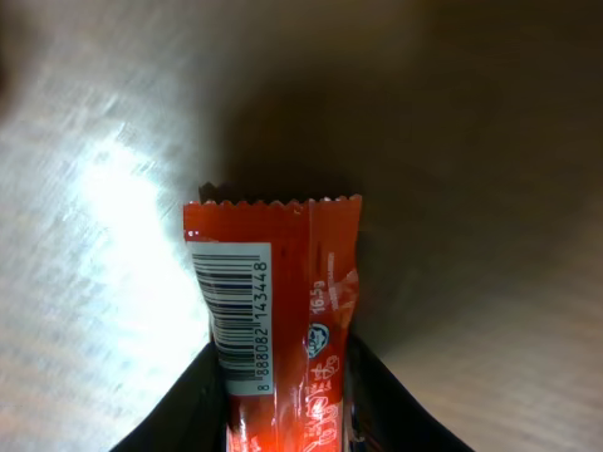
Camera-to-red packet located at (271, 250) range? 73 mm
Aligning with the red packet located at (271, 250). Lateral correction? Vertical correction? left 0 mm, up 36 mm
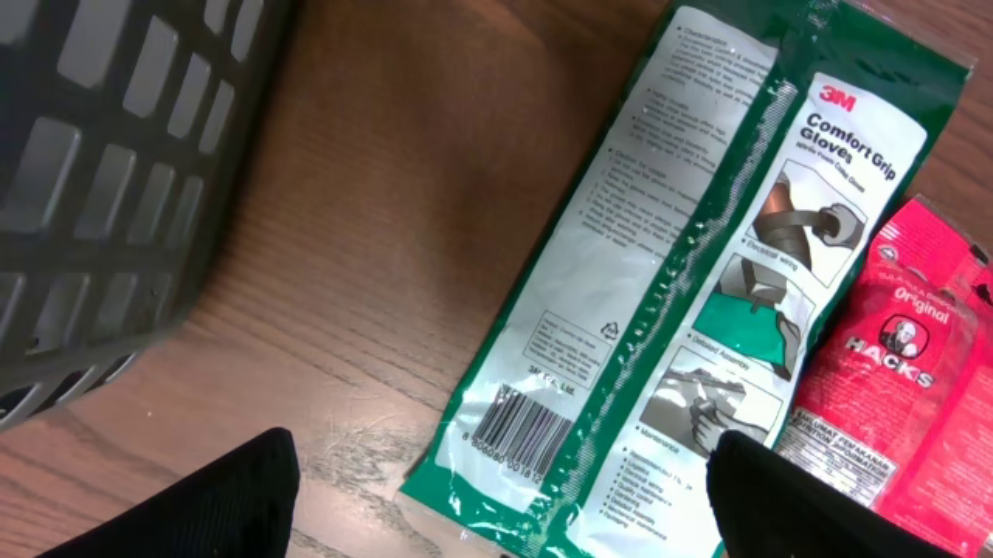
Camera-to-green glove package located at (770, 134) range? 224 mm
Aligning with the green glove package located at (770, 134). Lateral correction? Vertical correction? right 122 mm, up 32 mm
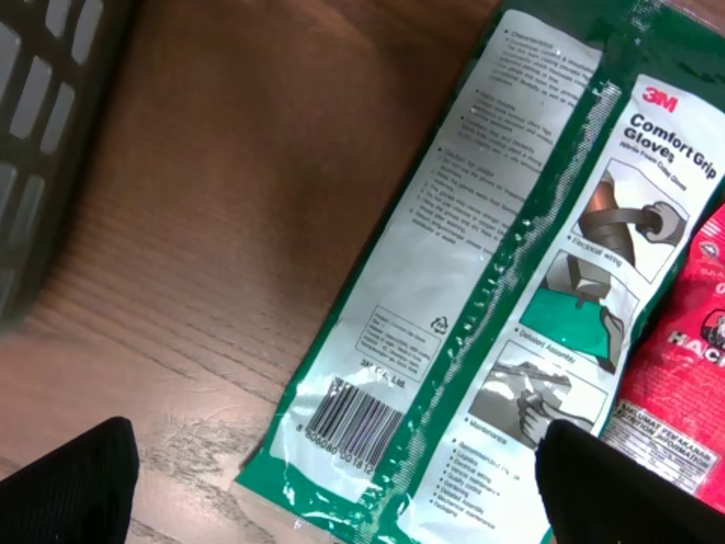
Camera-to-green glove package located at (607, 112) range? 226 mm
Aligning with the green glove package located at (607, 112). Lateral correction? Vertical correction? right 128 mm, up 40 mm
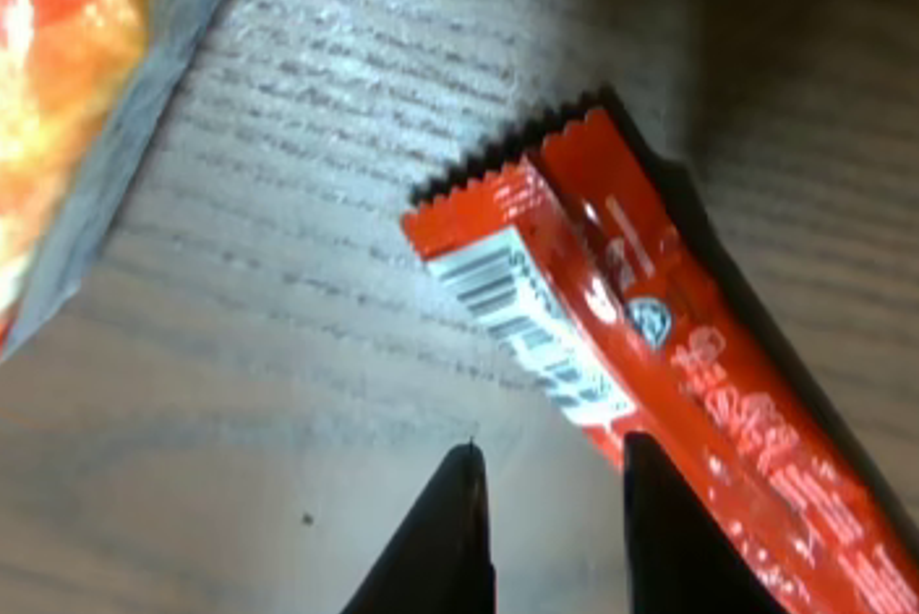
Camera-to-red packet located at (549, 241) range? 113 mm
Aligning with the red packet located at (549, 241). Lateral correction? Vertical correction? right 2 mm, up 19 mm
